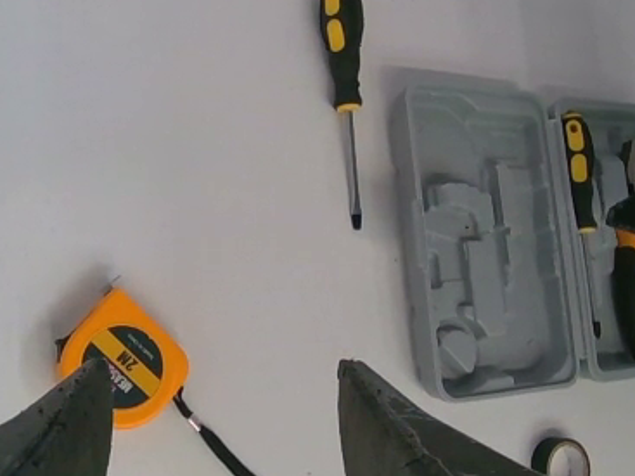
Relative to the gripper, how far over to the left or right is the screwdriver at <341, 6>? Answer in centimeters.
Right by 7.0 centimeters

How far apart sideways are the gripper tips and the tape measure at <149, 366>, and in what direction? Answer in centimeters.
Left by 3.9 centimeters

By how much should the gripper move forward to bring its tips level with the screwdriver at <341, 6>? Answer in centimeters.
31.3 centimeters

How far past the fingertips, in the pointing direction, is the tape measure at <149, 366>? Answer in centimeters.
10.6 centimeters

